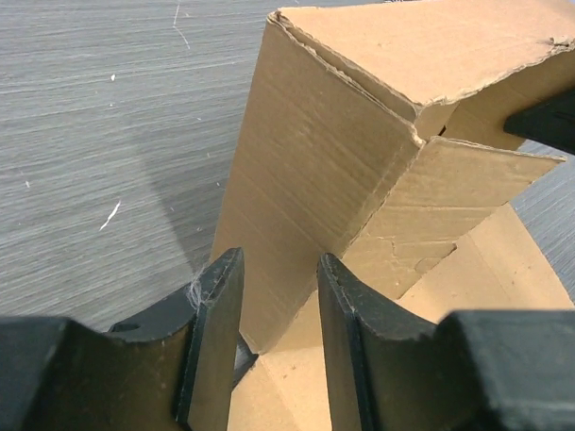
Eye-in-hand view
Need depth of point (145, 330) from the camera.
Close to 7.0 cm.
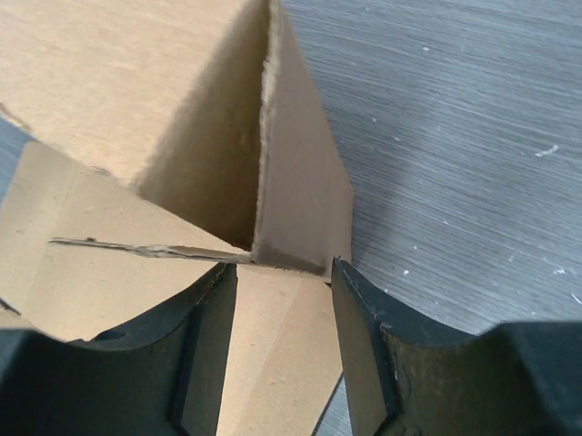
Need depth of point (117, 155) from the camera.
Close to 8.1 cm.
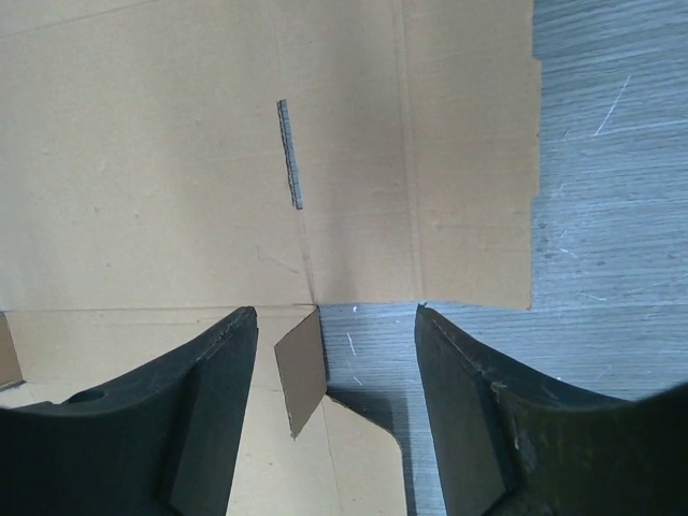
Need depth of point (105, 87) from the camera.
Close to 24.8 cm.
